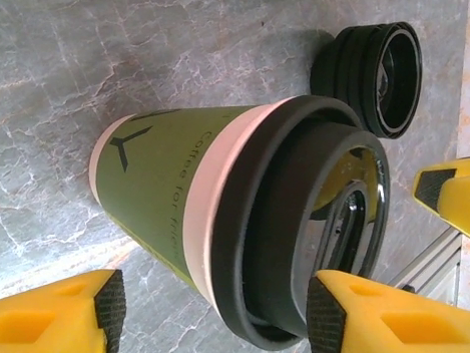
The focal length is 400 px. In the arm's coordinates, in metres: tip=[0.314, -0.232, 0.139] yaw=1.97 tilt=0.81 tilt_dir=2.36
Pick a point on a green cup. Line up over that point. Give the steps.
Green cup: pixel (165, 191)
Spot straight below the gripper: (29, 185)
Error right in the image ≈ 0.018 m
Error up in the image ≈ 0.010 m
Image right, in the arm's axes = (cos(yaw), sin(yaw)) = (cos(1.97), sin(1.97)) = (-0.389, 0.921)
Image up, in the arm's axes = (-sin(yaw), cos(yaw)) = (-0.921, -0.389)
Move = error right * image right + error up * image up = 0.018 * (-0.389, 0.921) + 0.010 * (-0.921, -0.389) = (-0.016, 0.013) m
Target = tip + move = (0.314, -0.232) + (-0.016, 0.013) = (0.298, -0.219) m
Distance to move = sqrt((-0.016)^2 + 0.013^2) = 0.021 m
Already lined up (within 0.02 m)? 0.021 >= 0.02, so no
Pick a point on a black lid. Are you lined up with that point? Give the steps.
Black lid: pixel (296, 211)
Spot straight below the gripper: (29, 185)
Error right in the image ≈ 0.029 m
Error up in the image ≈ 0.012 m, ignoring height (the point only appears below the landing spot because of the viewpoint)
Image right, in the arm's axes = (cos(yaw), sin(yaw)) = (cos(1.97), sin(1.97)) = (-0.389, 0.921)
Image up, in the arm's axes = (-sin(yaw), cos(yaw)) = (-0.921, -0.389)
Move = error right * image right + error up * image up = 0.029 * (-0.389, 0.921) + 0.012 * (-0.921, -0.389) = (-0.022, 0.022) m
Target = tip + move = (0.314, -0.232) + (-0.022, 0.022) = (0.292, -0.210) m
Distance to move = sqrt((-0.022)^2 + 0.022^2) = 0.031 m
Lined up (within 0.02 m)? 0.031 >= 0.02, so no
